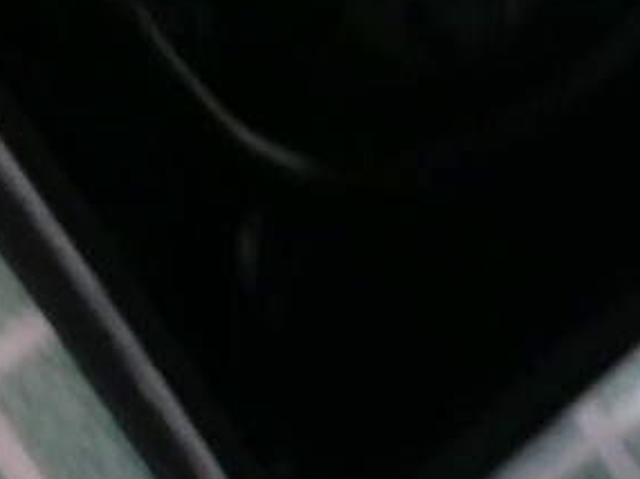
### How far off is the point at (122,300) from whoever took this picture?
129 mm

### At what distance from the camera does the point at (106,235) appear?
129 mm

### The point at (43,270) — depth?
129 mm

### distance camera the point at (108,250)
129 mm

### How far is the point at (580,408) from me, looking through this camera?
137 mm

